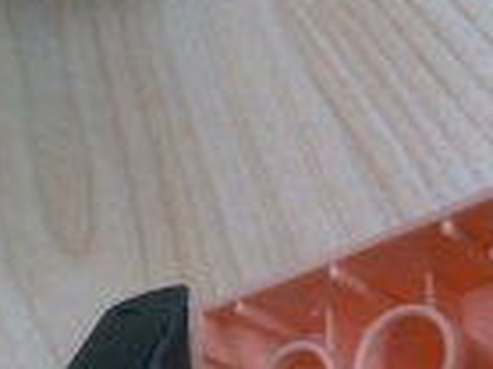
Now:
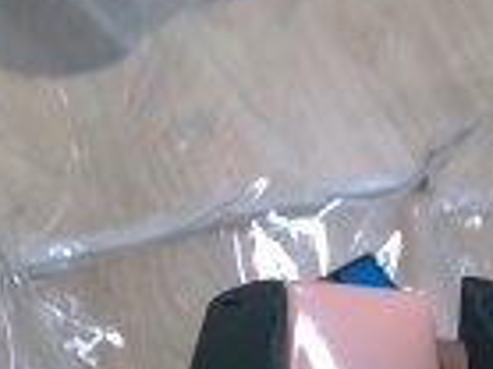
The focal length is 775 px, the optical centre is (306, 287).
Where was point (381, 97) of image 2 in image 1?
out of view
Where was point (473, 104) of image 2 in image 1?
out of view
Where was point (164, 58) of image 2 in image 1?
out of view
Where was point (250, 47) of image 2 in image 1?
out of view
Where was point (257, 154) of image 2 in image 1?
out of view
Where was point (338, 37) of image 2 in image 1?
out of view
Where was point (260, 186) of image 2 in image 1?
out of view
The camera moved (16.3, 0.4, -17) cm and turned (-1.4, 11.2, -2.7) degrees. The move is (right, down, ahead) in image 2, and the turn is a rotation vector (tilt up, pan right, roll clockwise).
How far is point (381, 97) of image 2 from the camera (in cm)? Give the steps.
In image 1: out of view, so can't triangulate
Estimated depth ≈ 37.4 cm
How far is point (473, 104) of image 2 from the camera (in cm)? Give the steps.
In image 1: out of view, so can't triangulate
Estimated depth ≈ 38.2 cm
